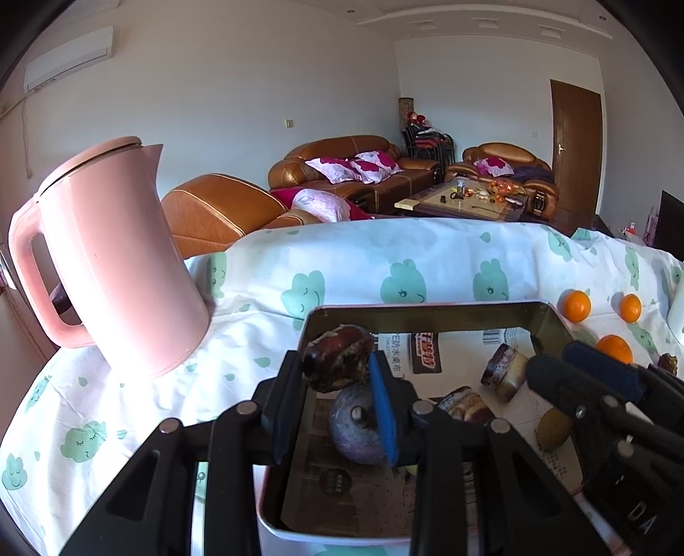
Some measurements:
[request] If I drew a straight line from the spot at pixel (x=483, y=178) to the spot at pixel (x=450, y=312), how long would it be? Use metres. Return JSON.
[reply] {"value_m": 3.26}
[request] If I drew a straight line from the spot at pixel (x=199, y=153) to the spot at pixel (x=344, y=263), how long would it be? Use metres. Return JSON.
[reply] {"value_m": 2.22}
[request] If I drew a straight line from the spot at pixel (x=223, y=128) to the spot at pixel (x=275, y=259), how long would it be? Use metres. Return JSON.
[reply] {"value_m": 2.30}
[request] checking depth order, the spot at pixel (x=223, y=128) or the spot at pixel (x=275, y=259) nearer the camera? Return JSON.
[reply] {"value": "spot at pixel (x=275, y=259)"}
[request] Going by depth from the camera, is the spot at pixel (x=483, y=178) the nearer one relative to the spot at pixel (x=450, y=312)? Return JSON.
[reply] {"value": false}
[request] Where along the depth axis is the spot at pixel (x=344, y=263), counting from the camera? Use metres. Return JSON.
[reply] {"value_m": 0.26}
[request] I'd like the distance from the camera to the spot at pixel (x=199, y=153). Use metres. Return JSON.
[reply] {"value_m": 1.80}
